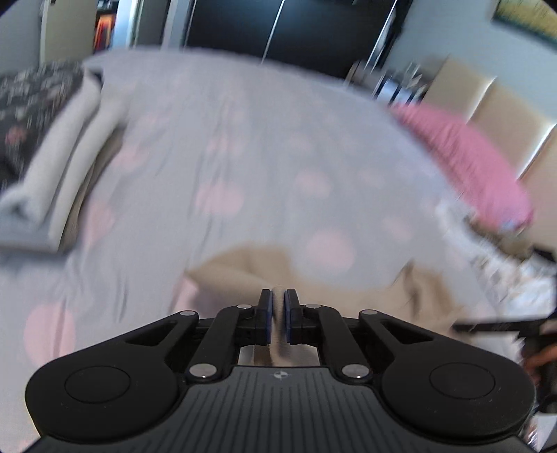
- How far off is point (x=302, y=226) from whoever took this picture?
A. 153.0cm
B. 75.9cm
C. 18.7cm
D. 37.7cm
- D
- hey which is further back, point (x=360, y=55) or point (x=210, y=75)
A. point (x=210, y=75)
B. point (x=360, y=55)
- B
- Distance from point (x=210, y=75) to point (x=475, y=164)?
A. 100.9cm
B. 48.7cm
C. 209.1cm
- A
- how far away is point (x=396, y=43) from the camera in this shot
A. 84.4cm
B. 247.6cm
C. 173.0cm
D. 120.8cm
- C
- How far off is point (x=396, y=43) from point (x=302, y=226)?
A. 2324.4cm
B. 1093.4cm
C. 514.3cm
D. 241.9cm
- D
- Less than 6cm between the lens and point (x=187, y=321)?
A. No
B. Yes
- A
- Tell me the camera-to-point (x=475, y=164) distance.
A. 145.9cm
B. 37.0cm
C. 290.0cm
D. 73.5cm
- D
